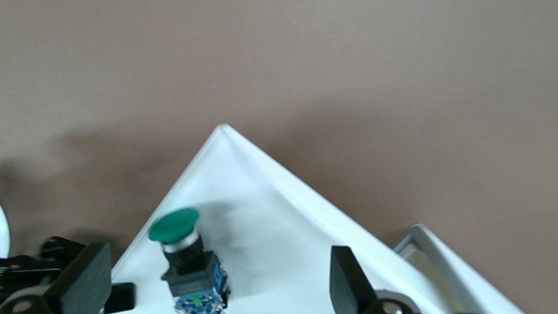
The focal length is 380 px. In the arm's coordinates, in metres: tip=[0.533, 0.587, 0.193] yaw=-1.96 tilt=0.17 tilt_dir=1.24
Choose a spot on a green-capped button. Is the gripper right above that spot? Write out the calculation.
Green-capped button: at (184, 251)
Going straight down, the gripper lands at: (258, 177)
Offset right in the image ≈ -0.047 m
Offset up in the image ≈ -0.044 m
Image right, in the arm's axes = (cos(yaw), sin(yaw)) = (cos(-1.96), sin(-1.96)) = (-0.379, -0.925)
Image up, in the arm's axes = (-sin(yaw), cos(yaw)) = (0.925, -0.379)
Move = offset right * image right + offset up * image up = -0.047 * (-0.379, -0.925) + (-0.044) * (0.925, -0.379) = (-0.023, 0.060) m
Goal = tip + move = (0.533, 0.587) + (-0.023, 0.060) = (0.510, 0.647) m
Distance to move = sqrt((-0.023)^2 + 0.060^2) = 0.064 m
Lined up (within 0.02 m)? 0.064 >= 0.02, so no
